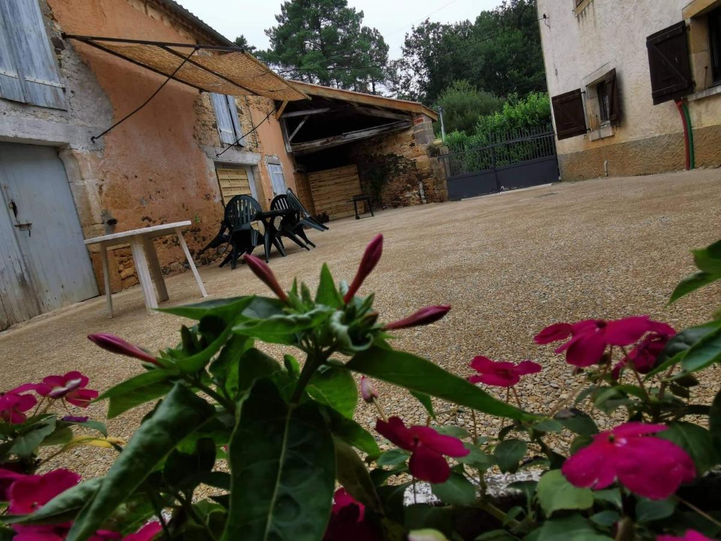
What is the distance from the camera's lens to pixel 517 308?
1938 mm

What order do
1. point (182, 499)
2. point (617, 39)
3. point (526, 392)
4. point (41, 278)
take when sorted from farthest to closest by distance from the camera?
point (617, 39)
point (41, 278)
point (526, 392)
point (182, 499)

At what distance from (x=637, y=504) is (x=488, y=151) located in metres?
15.2

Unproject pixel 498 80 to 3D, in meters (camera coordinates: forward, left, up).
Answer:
(30.75, -9.11, 12.52)

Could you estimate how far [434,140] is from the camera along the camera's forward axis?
1220 cm

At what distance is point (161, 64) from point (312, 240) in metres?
3.21

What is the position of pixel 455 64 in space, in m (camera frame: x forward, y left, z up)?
(31.30, -6.36, 13.83)

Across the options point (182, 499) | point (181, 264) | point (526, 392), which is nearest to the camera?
point (182, 499)

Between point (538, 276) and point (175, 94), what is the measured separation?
271 inches

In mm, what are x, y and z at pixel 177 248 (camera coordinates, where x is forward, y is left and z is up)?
(6531, 2566, 308)

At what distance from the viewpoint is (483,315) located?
193 centimetres

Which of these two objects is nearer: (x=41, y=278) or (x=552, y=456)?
(x=552, y=456)

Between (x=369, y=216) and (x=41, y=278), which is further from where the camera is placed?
(x=369, y=216)

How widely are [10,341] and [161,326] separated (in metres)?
1.53

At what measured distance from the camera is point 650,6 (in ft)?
22.4

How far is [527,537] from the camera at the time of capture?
0.37 metres

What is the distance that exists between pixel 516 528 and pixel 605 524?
9cm

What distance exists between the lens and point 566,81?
1005 centimetres

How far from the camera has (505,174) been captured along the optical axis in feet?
44.9

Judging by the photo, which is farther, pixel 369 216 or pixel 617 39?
pixel 369 216

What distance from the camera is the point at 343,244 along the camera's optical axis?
580 centimetres

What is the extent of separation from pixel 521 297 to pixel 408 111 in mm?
10253

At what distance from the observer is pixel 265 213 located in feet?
18.0
